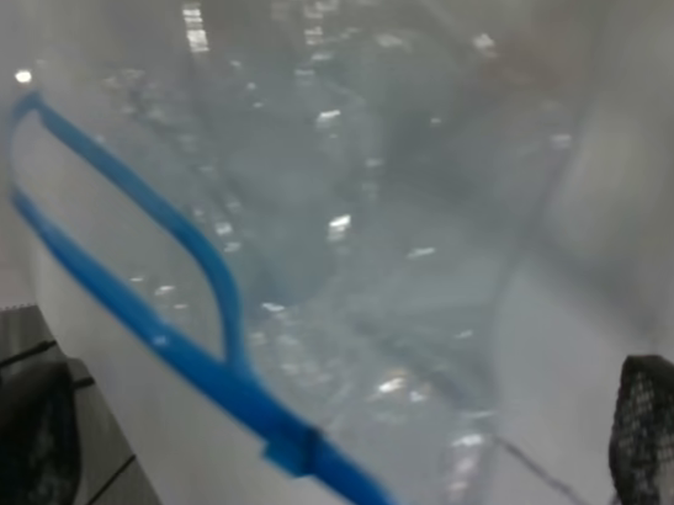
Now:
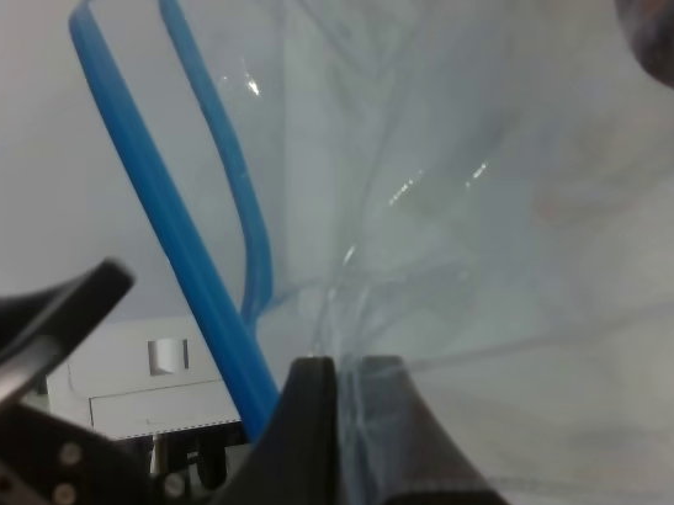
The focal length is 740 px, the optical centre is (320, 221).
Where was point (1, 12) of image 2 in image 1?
out of view
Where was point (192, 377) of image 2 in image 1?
out of view
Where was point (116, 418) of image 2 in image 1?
out of view
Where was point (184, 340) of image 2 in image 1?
out of view
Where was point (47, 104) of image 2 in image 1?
out of view
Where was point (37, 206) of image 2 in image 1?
out of view
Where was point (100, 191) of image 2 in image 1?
out of view
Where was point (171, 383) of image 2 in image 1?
out of view
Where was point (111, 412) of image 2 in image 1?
out of view
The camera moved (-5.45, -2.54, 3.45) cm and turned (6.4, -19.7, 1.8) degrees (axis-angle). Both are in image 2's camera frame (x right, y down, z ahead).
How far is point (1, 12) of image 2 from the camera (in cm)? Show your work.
In image 1: out of view, so can't triangulate
Estimated depth ≈ 80.2 cm
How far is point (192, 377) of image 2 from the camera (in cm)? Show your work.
In image 1: out of view, so can't triangulate
Estimated depth ≈ 153.4 cm
